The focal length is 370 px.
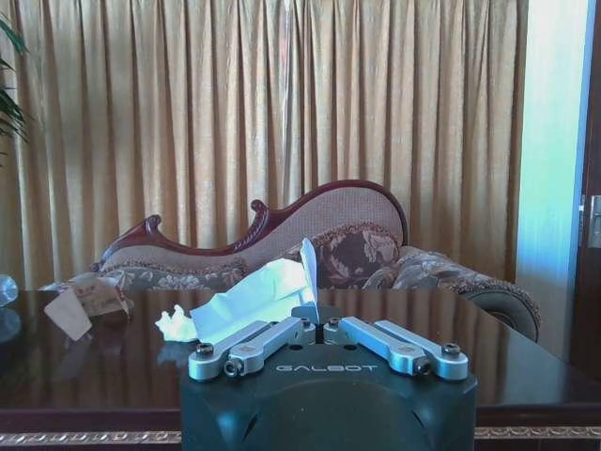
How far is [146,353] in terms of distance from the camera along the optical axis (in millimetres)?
504

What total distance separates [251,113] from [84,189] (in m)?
1.253

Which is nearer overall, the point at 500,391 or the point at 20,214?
the point at 500,391

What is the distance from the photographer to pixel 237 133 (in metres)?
2.465

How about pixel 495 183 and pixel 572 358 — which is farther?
pixel 495 183

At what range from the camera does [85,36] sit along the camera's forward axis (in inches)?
93.63

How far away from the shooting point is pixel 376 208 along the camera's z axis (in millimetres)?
1953

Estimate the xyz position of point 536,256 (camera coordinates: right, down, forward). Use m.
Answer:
(1.332, 0.160, 2.027)

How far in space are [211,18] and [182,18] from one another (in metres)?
0.188

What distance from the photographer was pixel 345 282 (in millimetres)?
1707

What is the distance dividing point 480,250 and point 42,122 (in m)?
3.131

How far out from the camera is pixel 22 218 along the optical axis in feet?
8.058

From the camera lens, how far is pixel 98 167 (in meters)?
2.479

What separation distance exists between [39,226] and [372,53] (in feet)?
8.391

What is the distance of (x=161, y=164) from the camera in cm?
247.6

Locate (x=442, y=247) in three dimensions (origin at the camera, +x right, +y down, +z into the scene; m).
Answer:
(1.028, 0.136, 2.584)

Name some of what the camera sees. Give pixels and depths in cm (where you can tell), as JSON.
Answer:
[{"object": "tan wrapper", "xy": [85, 299], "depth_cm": 63.2}, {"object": "white paper wad", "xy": [251, 297]}]

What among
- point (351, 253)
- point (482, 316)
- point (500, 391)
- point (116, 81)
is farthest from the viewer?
point (116, 81)
